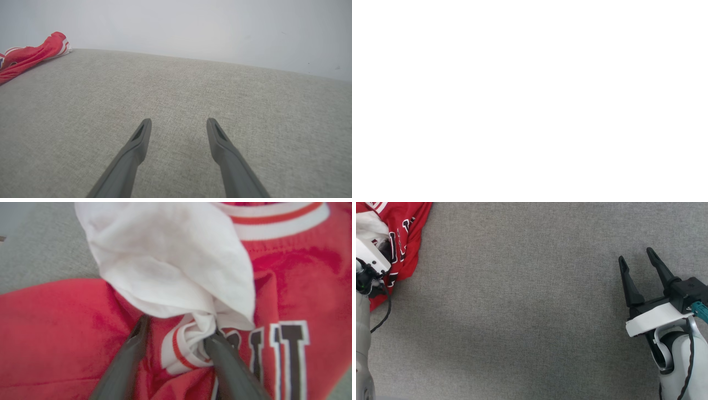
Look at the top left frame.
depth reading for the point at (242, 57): 15.2 inches
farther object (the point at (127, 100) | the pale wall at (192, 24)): the pale wall at (192, 24)
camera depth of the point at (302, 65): 13.5 inches
